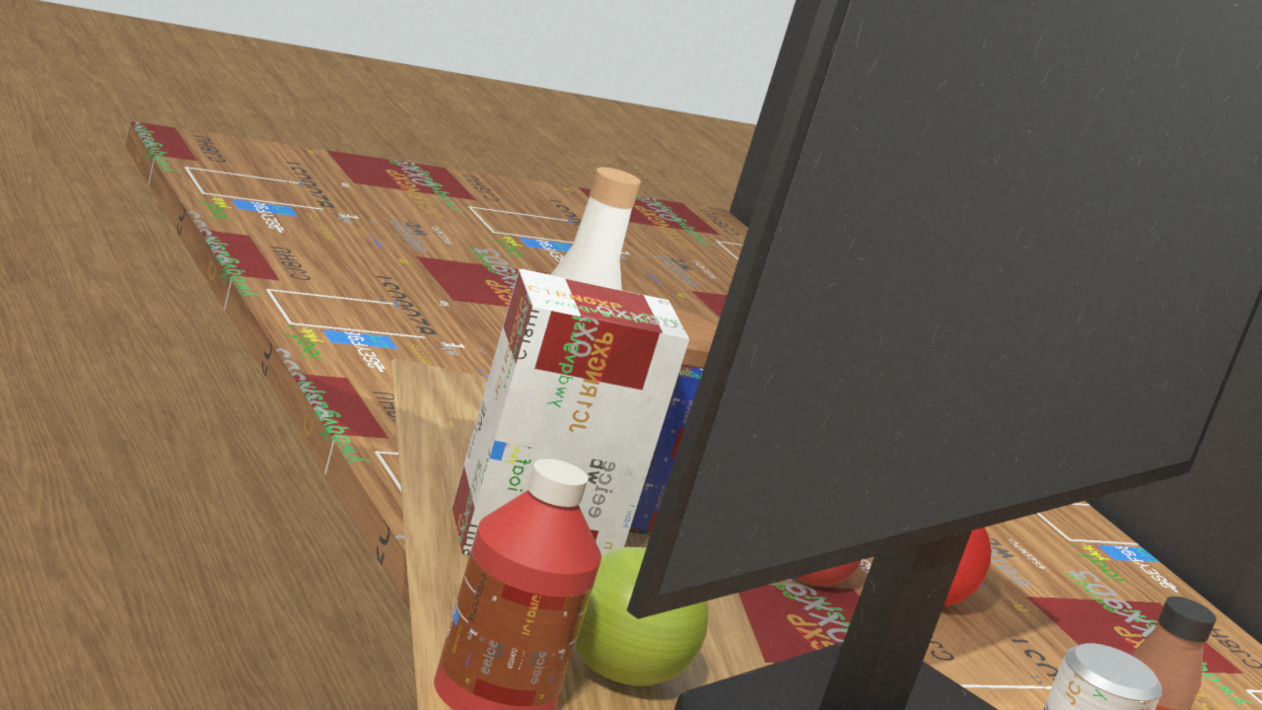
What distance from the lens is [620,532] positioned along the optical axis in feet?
4.288

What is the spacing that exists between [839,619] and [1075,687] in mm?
306

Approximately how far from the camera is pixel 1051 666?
1389 mm

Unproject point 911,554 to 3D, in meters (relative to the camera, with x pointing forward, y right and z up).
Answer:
(1.153, 0.158, -0.112)

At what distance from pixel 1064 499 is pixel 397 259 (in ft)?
2.419

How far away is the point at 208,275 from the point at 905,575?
754 mm

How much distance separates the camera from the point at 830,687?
1197mm

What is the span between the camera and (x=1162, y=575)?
1606 millimetres

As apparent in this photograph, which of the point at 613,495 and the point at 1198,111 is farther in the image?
the point at 613,495

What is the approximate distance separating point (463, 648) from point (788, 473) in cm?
22.8

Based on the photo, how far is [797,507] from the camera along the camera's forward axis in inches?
39.66

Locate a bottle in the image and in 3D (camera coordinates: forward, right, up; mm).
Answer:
[1177, 651], at (1179, 314, -170)

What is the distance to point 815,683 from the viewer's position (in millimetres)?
1243

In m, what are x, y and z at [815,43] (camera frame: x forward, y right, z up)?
(0.858, 0.077, 0.130)

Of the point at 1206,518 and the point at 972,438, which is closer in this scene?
the point at 972,438

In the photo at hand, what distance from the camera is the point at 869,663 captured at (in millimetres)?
1178

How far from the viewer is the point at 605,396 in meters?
1.268
